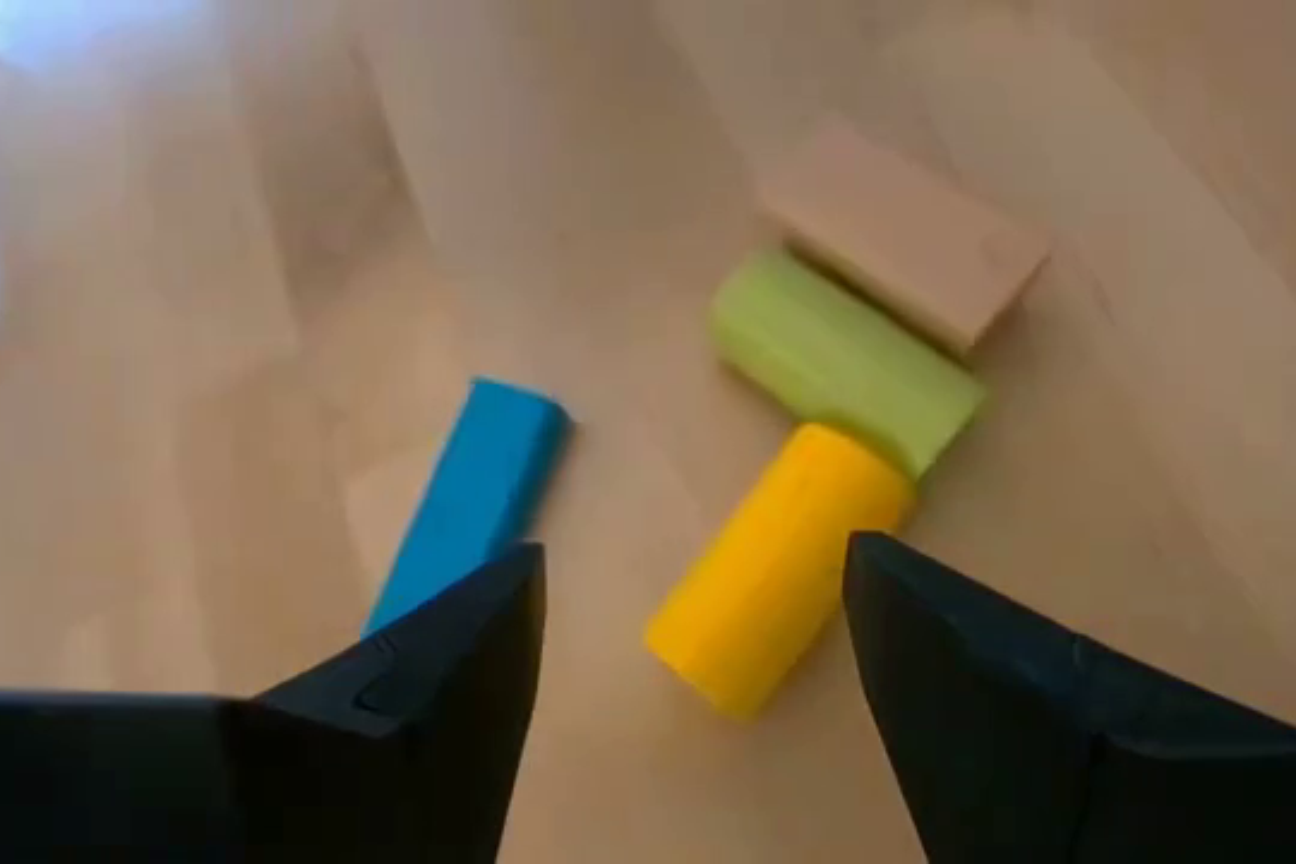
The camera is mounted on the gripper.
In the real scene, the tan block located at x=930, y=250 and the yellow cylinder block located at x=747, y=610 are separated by 8.8 centimeters, point to point.
